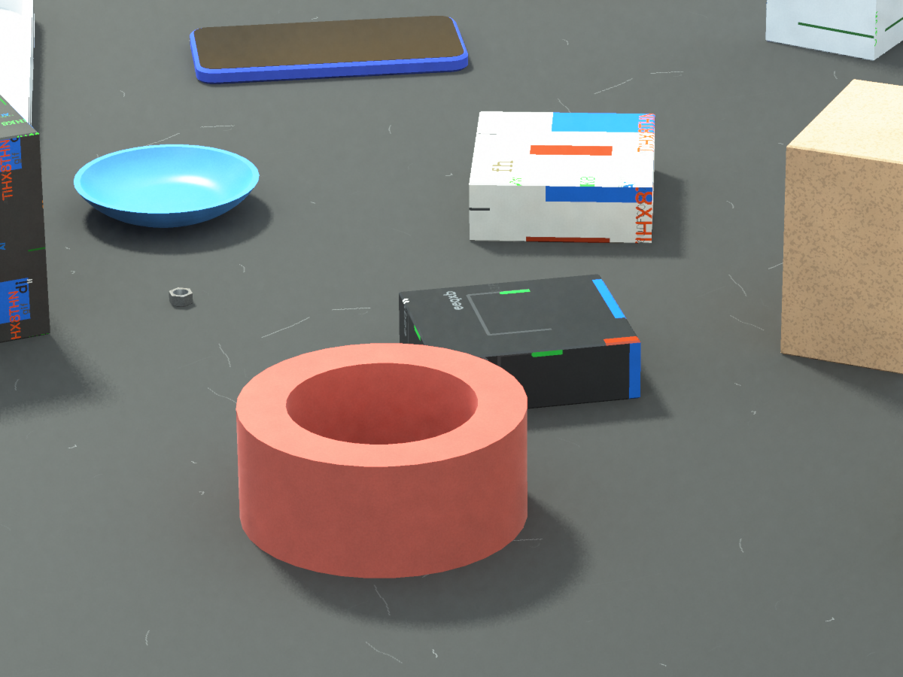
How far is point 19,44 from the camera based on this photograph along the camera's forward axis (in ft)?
6.809

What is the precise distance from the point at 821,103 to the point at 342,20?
0.267 meters

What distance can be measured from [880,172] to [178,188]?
383 mm

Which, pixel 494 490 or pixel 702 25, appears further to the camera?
pixel 702 25

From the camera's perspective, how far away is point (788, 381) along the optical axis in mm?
1689

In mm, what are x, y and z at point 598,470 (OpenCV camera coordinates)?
(60, 54, 1611)

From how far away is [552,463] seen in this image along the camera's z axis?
1.617 meters

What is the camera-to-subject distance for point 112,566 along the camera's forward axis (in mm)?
1537

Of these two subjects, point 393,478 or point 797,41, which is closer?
point 393,478

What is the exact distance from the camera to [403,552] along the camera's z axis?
4.996ft

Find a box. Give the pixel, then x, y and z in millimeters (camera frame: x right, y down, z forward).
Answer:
(563, 177), at (52, -74, 1826)

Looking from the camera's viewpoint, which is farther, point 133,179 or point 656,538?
point 133,179

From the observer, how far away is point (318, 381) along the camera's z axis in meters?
1.586

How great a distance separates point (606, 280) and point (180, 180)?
0.756 ft

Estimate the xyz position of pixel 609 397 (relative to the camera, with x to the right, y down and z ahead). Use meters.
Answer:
(0.067, 0.025, 1.671)

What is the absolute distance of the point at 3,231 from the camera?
171.2cm

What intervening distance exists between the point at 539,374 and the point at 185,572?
204 mm

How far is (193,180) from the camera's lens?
1.892 metres
